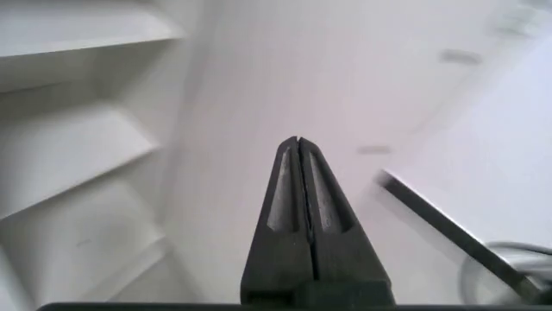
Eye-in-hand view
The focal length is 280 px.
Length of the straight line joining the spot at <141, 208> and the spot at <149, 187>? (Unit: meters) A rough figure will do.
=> Looks like 0.05 m.
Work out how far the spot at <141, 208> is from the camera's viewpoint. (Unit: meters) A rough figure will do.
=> Around 0.48 m.
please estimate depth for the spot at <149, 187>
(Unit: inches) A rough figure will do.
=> I'd say 18 in.
